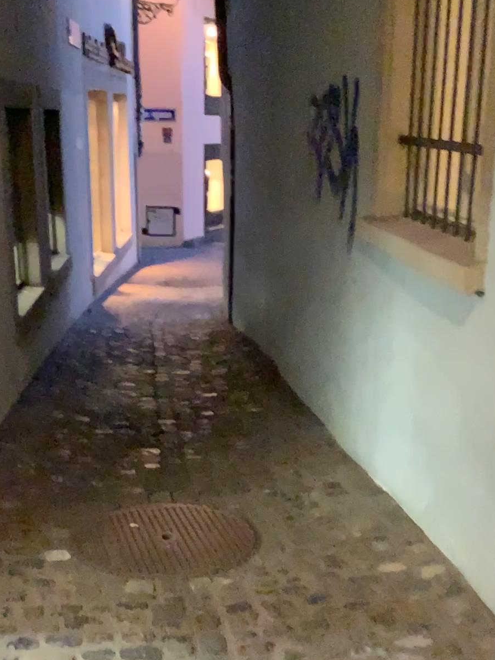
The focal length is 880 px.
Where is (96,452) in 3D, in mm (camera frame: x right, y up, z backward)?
(-731, -593, -4244)

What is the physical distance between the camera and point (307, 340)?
5002 millimetres

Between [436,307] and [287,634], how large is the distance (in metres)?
1.29

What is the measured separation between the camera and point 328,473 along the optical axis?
3976 millimetres

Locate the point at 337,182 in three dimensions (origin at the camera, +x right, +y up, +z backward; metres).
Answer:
(0.45, 0.74, -4.50)

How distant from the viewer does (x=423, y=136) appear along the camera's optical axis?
3.63m

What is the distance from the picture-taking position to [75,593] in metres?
2.81

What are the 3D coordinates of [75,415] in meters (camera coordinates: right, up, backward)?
(-0.94, -0.47, -4.82)

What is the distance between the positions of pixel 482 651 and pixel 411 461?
3.43 ft

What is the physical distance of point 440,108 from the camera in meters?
3.40

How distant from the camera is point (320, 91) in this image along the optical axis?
15.1 ft

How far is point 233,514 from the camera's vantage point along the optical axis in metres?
3.52

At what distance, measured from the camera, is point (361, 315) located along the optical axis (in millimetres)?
4074

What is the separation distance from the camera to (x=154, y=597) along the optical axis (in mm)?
2807
